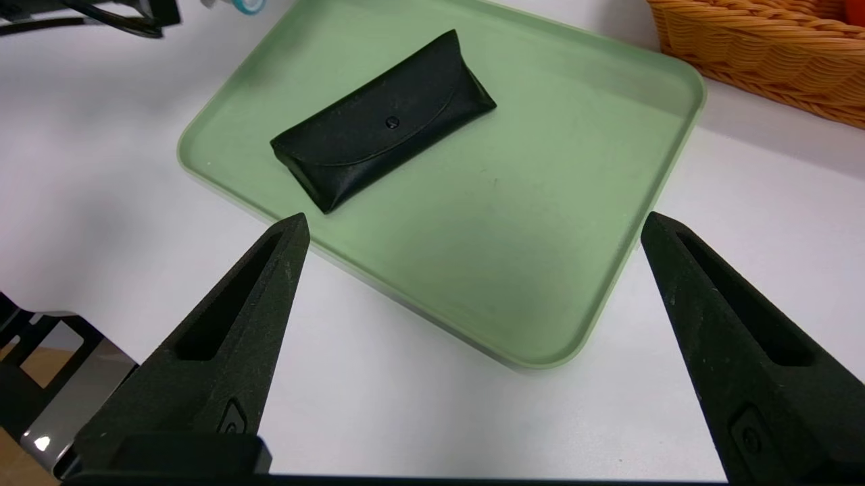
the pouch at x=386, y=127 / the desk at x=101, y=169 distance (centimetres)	29.2
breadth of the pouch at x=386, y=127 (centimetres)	6.7
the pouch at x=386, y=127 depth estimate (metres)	0.332
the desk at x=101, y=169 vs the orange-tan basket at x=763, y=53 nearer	orange-tan basket
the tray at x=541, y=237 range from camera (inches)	12.5
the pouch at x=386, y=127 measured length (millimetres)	163
